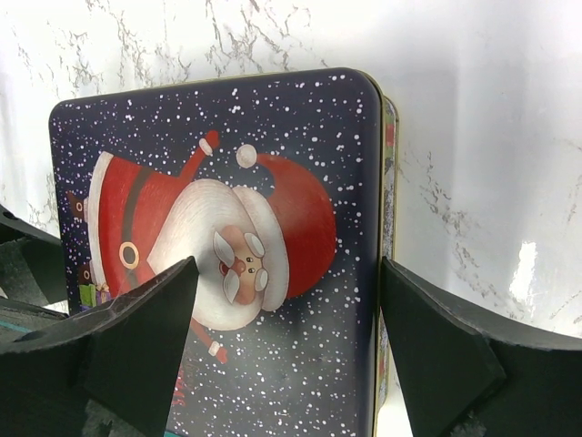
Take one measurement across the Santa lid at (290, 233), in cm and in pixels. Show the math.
Real span ≈ 5.3 cm
Endpoints: (272, 155), (305, 291)
Span in pixels = √((305 - 272)² + (291 - 155)²) = 140 px
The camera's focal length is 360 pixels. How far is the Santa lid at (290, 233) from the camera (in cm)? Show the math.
Depth = focal length × real span / span in pixels = 360 × 5.3 / 140 = 13.6 cm
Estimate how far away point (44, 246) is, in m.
0.226
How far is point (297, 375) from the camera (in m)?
0.142
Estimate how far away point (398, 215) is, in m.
0.175
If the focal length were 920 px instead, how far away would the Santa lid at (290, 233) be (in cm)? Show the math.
Depth = focal length × real span / span in pixels = 920 × 5.3 / 140 = 34.8 cm
